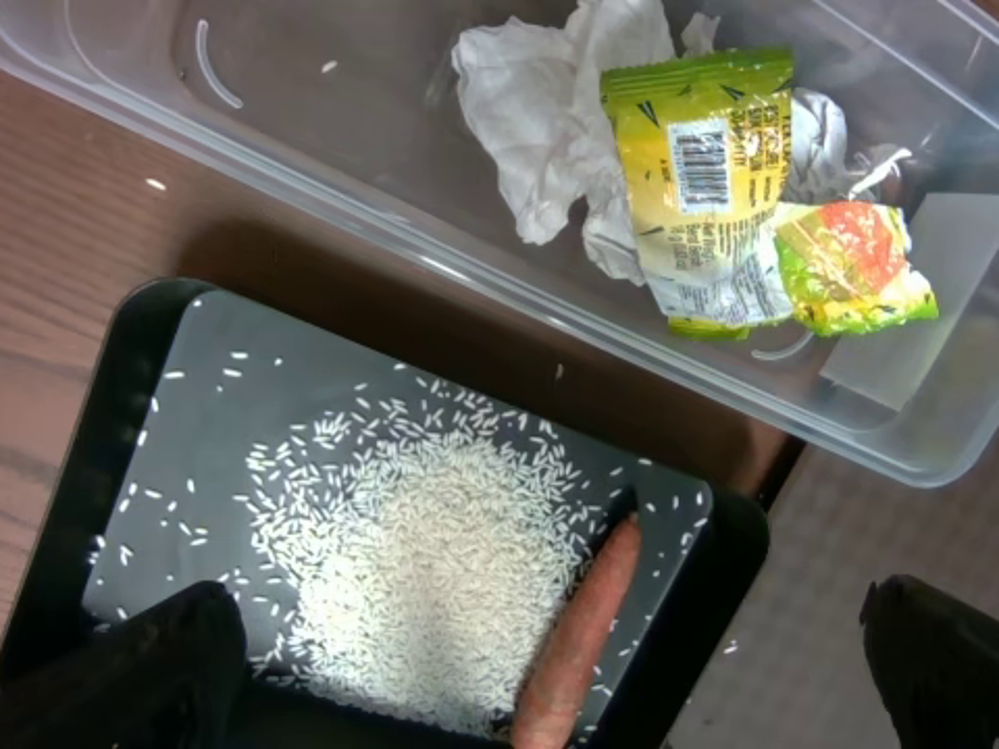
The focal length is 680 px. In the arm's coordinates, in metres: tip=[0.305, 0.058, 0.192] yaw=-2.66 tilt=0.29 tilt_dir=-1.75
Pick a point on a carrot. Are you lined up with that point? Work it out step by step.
Carrot: pixel (565, 668)
Where the gripper would land: (460, 348)
Offset right in the image ≈ 0.043 m
Offset up in the image ≈ -0.148 m
Image right, in the arm's axes = (cos(yaw), sin(yaw)) = (cos(-2.66), sin(-2.66)) = (-0.886, -0.463)
Image up, in the arm's axes = (-sin(yaw), cos(yaw)) = (0.463, -0.886)
Move = offset right · image right + offset up · image up = 0.043 · (-0.886, -0.463) + (-0.148) · (0.463, -0.886) = (-0.107, 0.111) m
New position = tip + move = (0.305, 0.058) + (-0.107, 0.111) = (0.198, 0.169) m
Distance to move = √((-0.107)² + 0.111²) = 0.154 m
Lined up (within 0.02 m)? 0.154 ≥ 0.02, so no
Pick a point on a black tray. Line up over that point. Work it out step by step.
Black tray: pixel (184, 321)
Where the gripper would land: (460, 348)
Offset right in the image ≈ -0.109 m
Offset up in the image ≈ 0.014 m
Image right, in the arm's axes = (cos(yaw), sin(yaw)) = (cos(-2.66), sin(-2.66)) = (-0.886, -0.463)
Image up, in the arm's axes = (-sin(yaw), cos(yaw)) = (0.463, -0.886)
Move = offset right · image right + offset up · image up = -0.109 · (-0.886, -0.463) + 0.014 · (0.463, -0.886) = (0.103, 0.038) m
New position = tip + move = (0.305, 0.058) + (0.103, 0.038) = (0.408, 0.096) m
Distance to move = √(0.103² + 0.038²) = 0.110 m
Lined up already (within 0.02 m)? 0.110 ≥ 0.02, so no
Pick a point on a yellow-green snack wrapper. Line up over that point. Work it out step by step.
Yellow-green snack wrapper: pixel (698, 111)
Where the gripper would land: (460, 348)
Offset right in the image ≈ 0.068 m
Offset up in the image ≈ 0.086 m
Image right, in the arm's axes = (cos(yaw), sin(yaw)) = (cos(-2.66), sin(-2.66)) = (-0.886, -0.463)
Image up, in the arm's axes = (-sin(yaw), cos(yaw)) = (0.463, -0.886)
Move = offset right · image right + offset up · image up = 0.068 · (-0.886, -0.463) + 0.086 · (0.463, -0.886) = (-0.020, -0.108) m
New position = tip + move = (0.305, 0.058) + (-0.020, -0.108) = (0.285, -0.050) m
Distance to move = √((-0.020)² + (-0.108)²) = 0.110 m
Lined up already (within 0.02 m)? 0.110 ≥ 0.02, so no
